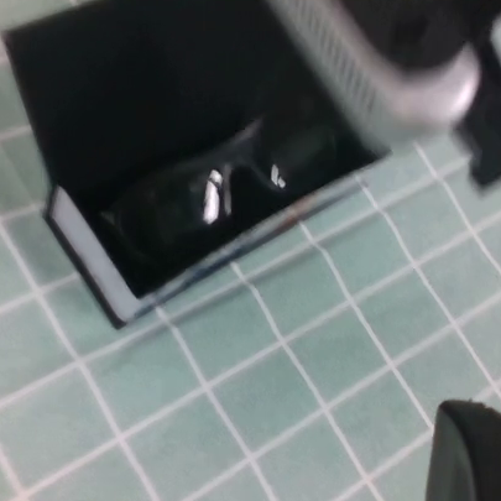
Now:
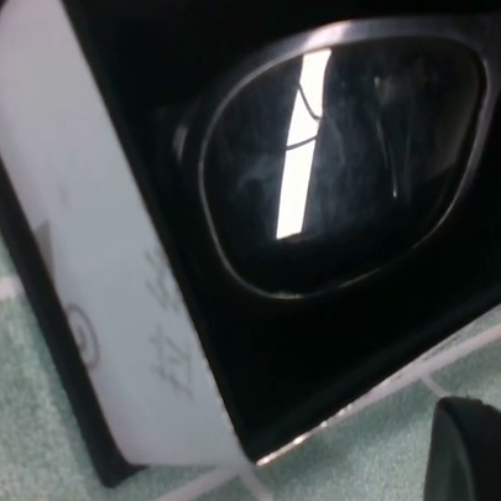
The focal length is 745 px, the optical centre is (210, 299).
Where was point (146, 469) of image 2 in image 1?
[129, 322]
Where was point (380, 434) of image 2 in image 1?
[222, 303]
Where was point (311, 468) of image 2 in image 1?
[192, 317]
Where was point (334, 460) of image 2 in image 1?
[202, 313]
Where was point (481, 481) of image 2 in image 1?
on the gripper
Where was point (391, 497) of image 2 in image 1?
[229, 325]
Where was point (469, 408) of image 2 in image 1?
on the gripper
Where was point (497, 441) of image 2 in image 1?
on the gripper
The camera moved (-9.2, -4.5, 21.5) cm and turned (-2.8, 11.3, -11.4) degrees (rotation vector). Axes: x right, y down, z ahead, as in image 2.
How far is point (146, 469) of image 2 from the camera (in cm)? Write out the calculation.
In image 1: (129, 322)
Lens distortion: small
With the camera's turn undone = (129, 322) rotated by (2.8, -11.3, 11.4) degrees = (-23, 254)
Shift in y = 254 - 469 = -215 px
Pixels from centre = 254 - 299 = -45 px
Depth = (focal length * move down - pixels from centre * move ahead) / shift = (745 * (-4.5) - (-45) * 21.5) / (-215) = (-3352.5 - (-967.5)) / (-215) = -2385 / (-215) = 11.1 cm
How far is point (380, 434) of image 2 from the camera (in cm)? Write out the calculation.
In image 1: (222, 303)
Lens distortion: small
With the camera's turn undone = (222, 303) rotated by (2.8, -11.3, 11.4) degrees = (77, 254)
Shift in x = 77 - 380 = -303 px
Pixels from centre = 77 - 210 = -133 px
Depth = (focal length * move right - pixels from centre * move ahead) / shift = (745 * (-9.2) - (-133) * 21.5) / (-303) = (-6854 - (-2859.5)) / (-303) = -3994.5 / (-303) = 13.2 cm
